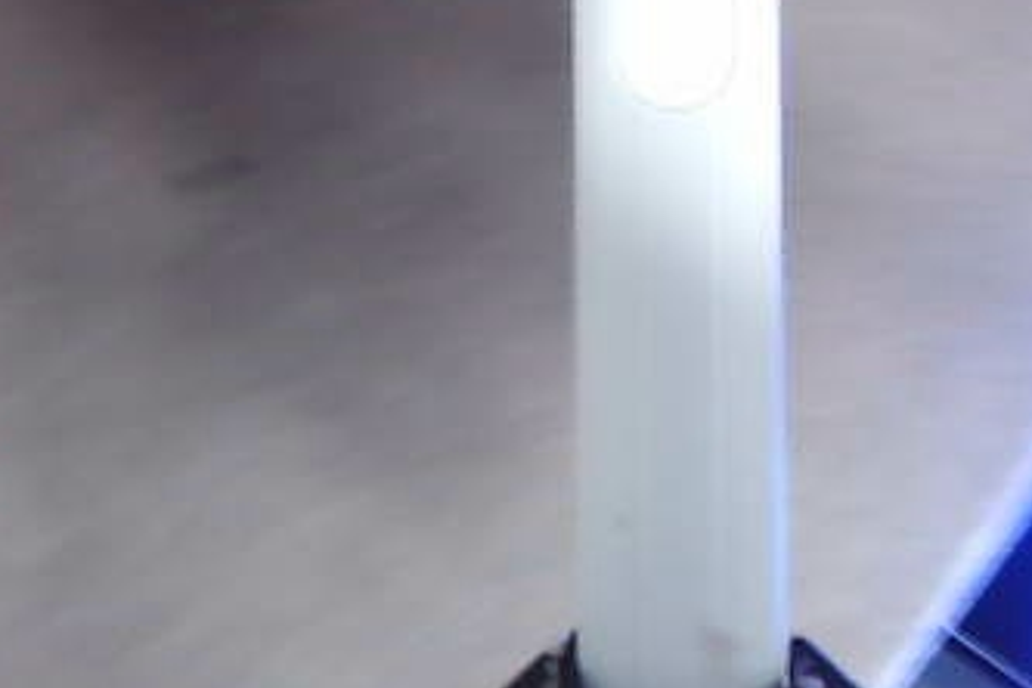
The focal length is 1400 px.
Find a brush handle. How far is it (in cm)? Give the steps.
Position in the image: (674, 280)
Opposite edges: (577, 402), (785, 402)
Span in the image = 785 - 577 = 208 px
Actual span ≈ 1.7 cm
Depth = focal length × actual span / span in the image = 1400 × 1.7 / 208 = 11.4 cm
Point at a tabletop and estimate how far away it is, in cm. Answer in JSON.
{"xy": [72, 280], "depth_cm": 25.9}
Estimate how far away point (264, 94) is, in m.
0.253
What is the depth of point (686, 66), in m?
0.113
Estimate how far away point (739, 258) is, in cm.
11.4
